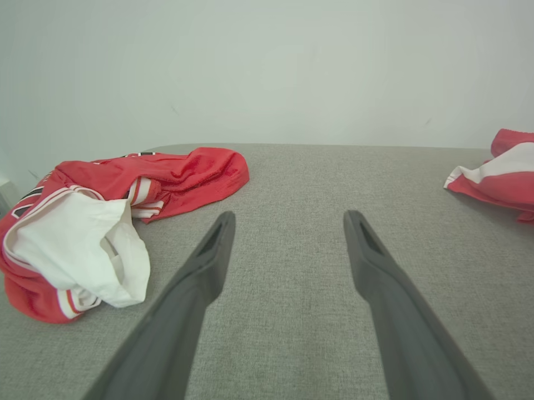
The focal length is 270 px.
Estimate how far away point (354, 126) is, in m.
0.63
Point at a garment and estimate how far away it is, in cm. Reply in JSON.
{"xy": [64, 246], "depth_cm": 20.6}
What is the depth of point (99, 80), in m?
0.60
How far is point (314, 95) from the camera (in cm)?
59.8
